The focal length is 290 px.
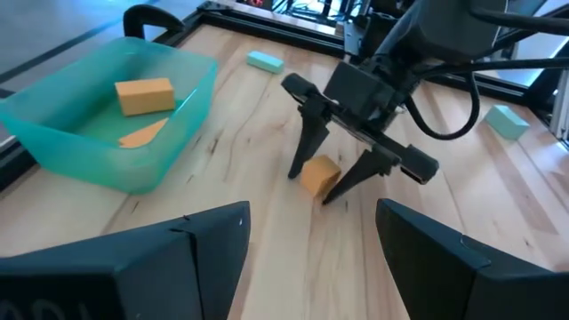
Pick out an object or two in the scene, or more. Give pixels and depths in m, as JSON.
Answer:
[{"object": "orange block", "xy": [321, 174], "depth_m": 0.300}]

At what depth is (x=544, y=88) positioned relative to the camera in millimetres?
595

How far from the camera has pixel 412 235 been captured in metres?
0.080

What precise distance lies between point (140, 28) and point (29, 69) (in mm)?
1804

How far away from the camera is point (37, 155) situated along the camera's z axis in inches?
9.76

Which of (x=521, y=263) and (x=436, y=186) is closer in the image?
(x=521, y=263)

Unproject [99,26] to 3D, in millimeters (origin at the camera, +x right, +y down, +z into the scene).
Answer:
(-1499, -1089, 2268)

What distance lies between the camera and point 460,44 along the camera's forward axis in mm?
207

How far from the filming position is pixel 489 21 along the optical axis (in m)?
0.199

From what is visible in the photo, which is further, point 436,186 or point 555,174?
point 555,174

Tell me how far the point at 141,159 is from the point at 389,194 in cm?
26.7

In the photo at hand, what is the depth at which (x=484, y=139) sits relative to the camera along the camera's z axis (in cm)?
48.5

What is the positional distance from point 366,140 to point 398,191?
9.1cm

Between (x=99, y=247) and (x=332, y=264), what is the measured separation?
0.772 ft

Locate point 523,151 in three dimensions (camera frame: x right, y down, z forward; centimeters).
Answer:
(39.8, -1.9, 48.1)

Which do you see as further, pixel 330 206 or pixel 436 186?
pixel 436 186

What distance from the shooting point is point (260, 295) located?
9.04 inches

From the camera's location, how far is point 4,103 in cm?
22.7
